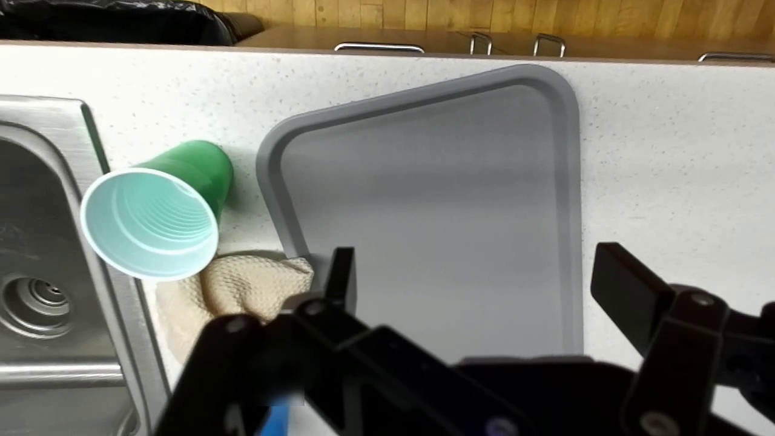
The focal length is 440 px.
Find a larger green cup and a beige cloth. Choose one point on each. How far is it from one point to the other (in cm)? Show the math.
Larger green cup: at (152, 204), depth ~ 37.6 cm
Beige cloth: at (246, 283), depth ~ 43.2 cm
Difference in the image plane ~ 9.8 cm
Depth difference = 43.2 - 37.6 = 5.6 cm
Straight-line distance = sqrt(difference in the image plane**2 + depth difference**2) = sqrt(9.8**2 + 5.6**2) = 11.3 cm
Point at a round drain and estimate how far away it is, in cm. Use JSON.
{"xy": [33, 301], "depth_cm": 66.0}
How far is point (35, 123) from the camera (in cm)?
38.9
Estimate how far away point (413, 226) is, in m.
0.463
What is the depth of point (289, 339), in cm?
10.9
